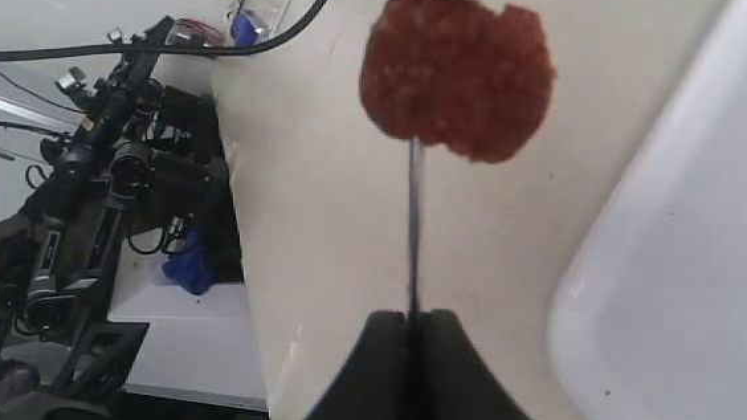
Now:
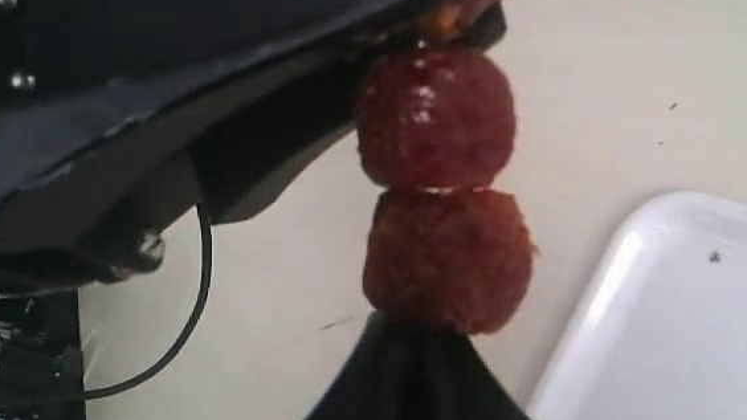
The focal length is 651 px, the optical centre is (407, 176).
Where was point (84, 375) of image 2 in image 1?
[230, 179]
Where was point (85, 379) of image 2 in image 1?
[231, 182]
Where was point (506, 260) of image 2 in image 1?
moved
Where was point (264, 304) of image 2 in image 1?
hidden
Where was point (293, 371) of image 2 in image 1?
hidden
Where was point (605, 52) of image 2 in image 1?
out of view
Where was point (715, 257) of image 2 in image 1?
out of view
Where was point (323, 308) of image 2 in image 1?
hidden
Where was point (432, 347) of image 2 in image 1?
on the gripper
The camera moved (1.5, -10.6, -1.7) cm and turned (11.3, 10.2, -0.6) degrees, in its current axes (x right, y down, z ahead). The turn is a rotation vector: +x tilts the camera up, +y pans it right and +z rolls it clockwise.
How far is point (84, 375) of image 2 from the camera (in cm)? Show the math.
In image 1: (230, 179)
Lens distortion: small
With the camera's turn undone = (230, 179) rotated by (-11.3, -10.2, 0.6) degrees = (91, 312)
Disparity in y = 312 - 375 = -63 px
Pixels from centre = 312 - 176 = 136 px
Depth = (focal length * move down - pixels from centre * move ahead) / disparity = (651 * (-10.6) - 136 * (-1.7)) / (-63) = (-6900.6 - (-231.2)) / (-63) = -6669.4 / (-63) = 105.9 cm
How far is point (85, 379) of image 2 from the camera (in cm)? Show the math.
In image 1: (231, 182)
Lens distortion: small
With the camera's turn undone = (231, 182) rotated by (-11.3, -10.2, 0.6) degrees = (92, 315)
Disparity in y = 315 - 379 = -64 px
Pixels from centre = 315 - 176 = 139 px
Depth = (focal length * move down - pixels from centre * move ahead) / disparity = (651 * (-10.6) - 139 * (-1.7)) / (-64) = (-6900.6 - (-236.3)) / (-64) = -6664.3 / (-64) = 104.1 cm
